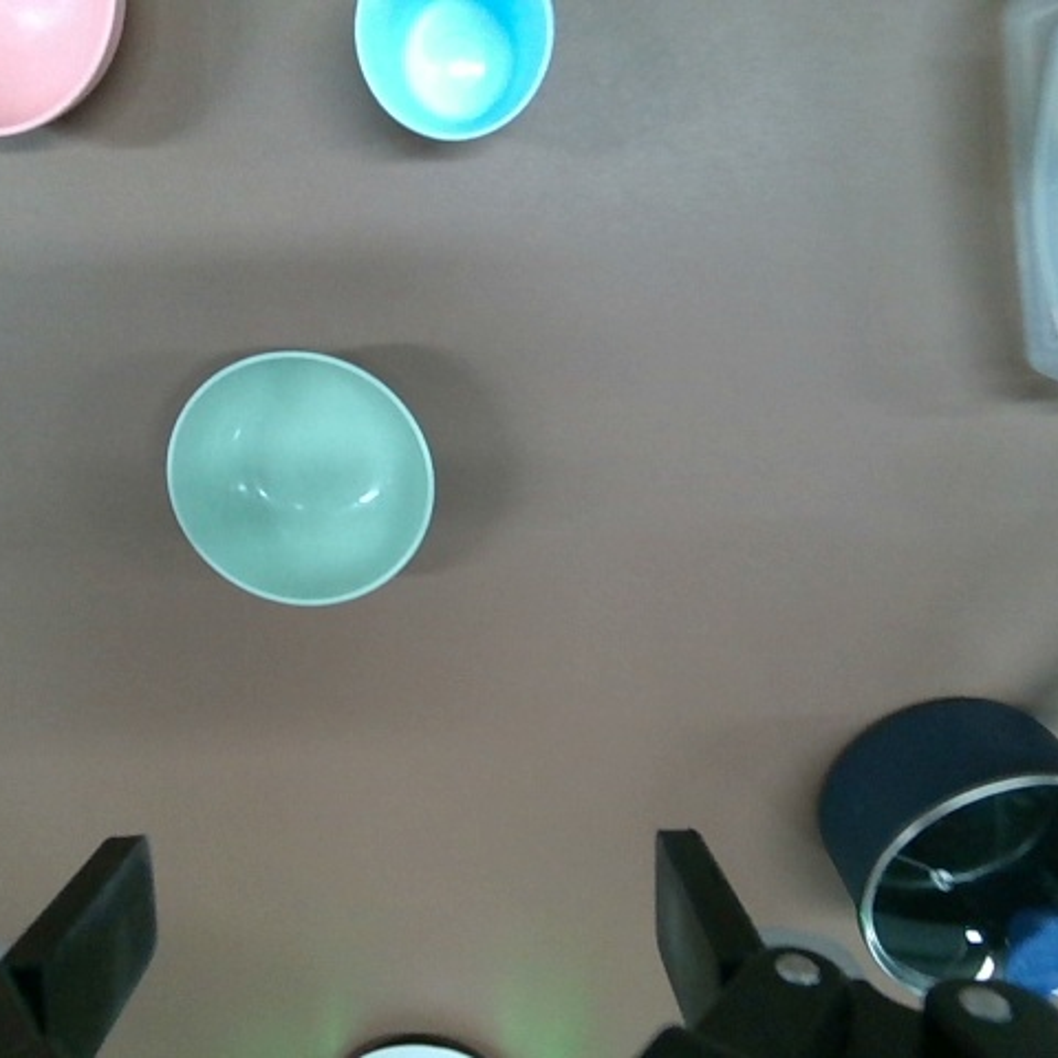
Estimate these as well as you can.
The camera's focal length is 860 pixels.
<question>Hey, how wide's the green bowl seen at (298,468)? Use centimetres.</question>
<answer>13.4</answer>
